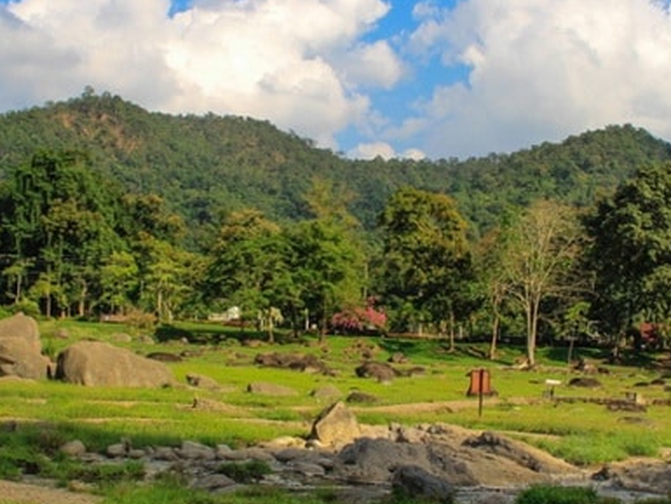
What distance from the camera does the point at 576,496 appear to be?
1714 centimetres

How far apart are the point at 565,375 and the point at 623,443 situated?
3716cm

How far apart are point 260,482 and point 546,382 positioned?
40951 millimetres

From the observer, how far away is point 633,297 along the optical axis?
249ft

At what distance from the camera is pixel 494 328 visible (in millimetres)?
77744

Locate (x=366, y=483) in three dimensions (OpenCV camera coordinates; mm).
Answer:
(587, 4354, 19612)

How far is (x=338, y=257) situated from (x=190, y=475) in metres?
57.3

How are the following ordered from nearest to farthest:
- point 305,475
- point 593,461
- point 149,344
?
point 305,475, point 593,461, point 149,344

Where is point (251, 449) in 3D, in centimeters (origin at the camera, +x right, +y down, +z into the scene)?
(-186, 439, 2323)

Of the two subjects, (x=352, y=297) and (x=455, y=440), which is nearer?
(x=455, y=440)

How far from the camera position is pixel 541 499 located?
1679cm

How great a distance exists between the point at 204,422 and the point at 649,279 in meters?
53.7

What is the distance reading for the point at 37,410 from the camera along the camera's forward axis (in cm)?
2765

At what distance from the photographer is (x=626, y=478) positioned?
20.5 meters

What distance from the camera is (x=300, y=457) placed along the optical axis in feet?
72.4

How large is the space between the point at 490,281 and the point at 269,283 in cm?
1642

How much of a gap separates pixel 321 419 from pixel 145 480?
8015mm

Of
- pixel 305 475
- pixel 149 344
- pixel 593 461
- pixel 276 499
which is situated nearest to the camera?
pixel 276 499

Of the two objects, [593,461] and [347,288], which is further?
[347,288]

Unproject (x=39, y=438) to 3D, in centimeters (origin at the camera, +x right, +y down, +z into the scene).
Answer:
(-611, 385, 2139)

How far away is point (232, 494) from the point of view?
16962mm

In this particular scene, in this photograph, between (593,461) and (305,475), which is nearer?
(305,475)

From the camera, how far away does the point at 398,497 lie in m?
17.4
